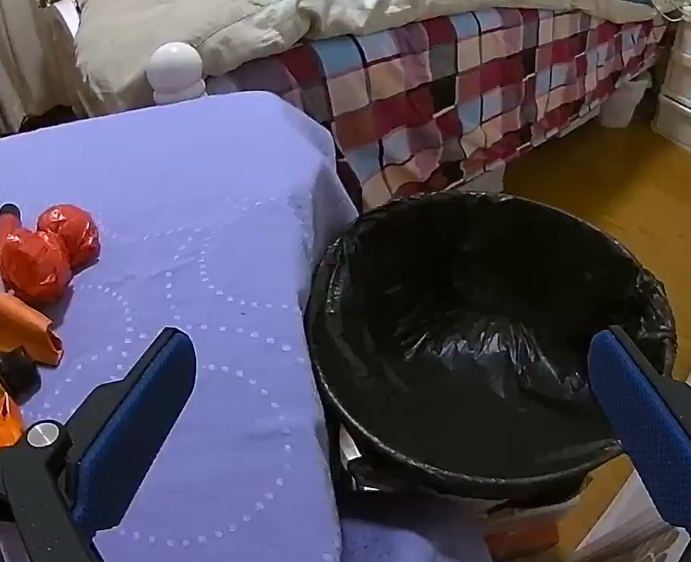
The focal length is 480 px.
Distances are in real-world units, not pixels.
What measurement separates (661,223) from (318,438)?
1.35m

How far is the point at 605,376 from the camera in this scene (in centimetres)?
9.7

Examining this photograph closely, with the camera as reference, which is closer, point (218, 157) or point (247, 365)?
point (247, 365)

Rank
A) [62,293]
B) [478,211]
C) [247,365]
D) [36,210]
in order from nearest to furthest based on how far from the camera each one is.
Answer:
[247,365] → [62,293] → [36,210] → [478,211]

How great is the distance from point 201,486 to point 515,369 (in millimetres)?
328

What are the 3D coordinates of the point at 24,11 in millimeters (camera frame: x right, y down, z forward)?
(-1345, -991, 1377)

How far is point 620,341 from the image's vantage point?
95 millimetres

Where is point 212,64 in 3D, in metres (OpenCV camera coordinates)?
(-0.152, -0.231, 0.473)

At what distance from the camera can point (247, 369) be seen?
217 mm

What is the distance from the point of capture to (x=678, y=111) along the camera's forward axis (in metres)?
1.36

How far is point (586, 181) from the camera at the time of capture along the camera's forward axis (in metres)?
1.31

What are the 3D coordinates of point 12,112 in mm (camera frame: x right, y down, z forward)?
(-1436, -624, 1574)

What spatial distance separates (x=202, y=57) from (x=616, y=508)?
2.885 ft

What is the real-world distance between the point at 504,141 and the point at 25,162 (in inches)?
34.14

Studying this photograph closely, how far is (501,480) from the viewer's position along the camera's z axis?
0.24 meters

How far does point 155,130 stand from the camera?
38.0 centimetres

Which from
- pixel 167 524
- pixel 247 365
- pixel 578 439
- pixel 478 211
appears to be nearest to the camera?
pixel 167 524

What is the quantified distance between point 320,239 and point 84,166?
0.21 meters

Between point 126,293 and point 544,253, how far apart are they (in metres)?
0.34

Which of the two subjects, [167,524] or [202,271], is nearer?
[167,524]

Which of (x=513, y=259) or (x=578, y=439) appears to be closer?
(x=578, y=439)

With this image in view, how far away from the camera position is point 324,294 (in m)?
0.35

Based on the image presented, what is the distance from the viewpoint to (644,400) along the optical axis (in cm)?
7.8
